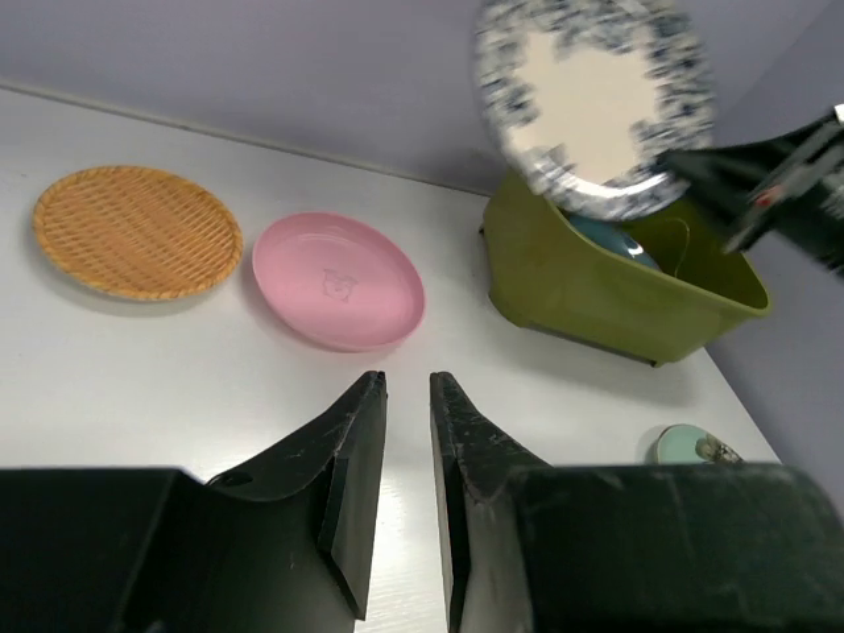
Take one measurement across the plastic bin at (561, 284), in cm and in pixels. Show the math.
Physical size ≈ 38.5 cm
Edge pixels: (488, 252), (767, 298)
Apparent size = √((767 − 488)² + (298 − 252)²) = 283 px
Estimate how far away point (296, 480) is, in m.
0.072
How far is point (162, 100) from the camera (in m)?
0.626
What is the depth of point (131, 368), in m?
0.423
